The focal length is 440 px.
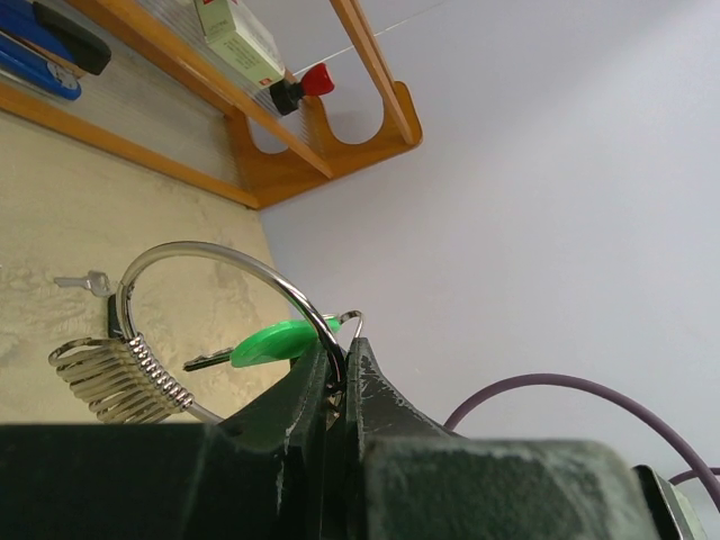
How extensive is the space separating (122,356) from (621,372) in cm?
70.3

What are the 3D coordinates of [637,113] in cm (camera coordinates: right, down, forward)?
(41.4, -24.5, 65.9)

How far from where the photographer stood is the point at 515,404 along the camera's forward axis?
0.699 metres

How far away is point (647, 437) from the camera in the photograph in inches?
25.83

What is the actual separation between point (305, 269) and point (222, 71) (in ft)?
1.305

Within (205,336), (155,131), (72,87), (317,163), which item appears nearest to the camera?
(72,87)

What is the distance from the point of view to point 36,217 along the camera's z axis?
35.9cm

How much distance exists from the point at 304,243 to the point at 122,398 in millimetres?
620

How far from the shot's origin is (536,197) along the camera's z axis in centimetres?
69.2

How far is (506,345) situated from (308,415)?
0.669m

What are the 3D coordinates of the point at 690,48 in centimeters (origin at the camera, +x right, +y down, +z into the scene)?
(48.4, -33.5, 64.6)

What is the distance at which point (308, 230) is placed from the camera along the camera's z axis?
777mm

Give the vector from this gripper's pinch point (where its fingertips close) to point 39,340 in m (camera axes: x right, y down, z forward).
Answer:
(-0.241, 0.026, 0.182)

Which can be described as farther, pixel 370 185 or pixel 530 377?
pixel 370 185

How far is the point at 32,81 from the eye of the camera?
0.385 meters

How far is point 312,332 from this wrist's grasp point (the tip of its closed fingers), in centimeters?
1.2

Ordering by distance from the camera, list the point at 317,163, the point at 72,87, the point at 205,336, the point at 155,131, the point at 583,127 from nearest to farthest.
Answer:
the point at 72,87 → the point at 205,336 → the point at 155,131 → the point at 317,163 → the point at 583,127

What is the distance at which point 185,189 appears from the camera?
1.891ft

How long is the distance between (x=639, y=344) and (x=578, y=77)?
0.424m

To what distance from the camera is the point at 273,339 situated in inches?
5.83

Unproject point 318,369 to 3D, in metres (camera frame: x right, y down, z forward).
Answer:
(-0.012, 0.024, 0.111)

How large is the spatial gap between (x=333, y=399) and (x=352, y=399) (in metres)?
0.026

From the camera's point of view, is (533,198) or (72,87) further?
(533,198)

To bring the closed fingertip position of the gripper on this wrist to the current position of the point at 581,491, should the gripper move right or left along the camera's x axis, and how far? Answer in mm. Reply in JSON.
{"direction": "right", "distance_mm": 24}

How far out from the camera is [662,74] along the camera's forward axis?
25.70 inches

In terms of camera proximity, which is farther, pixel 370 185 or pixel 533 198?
pixel 370 185

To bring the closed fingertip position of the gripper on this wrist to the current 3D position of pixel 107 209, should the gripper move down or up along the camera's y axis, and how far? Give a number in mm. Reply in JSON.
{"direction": "up", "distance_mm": 89}
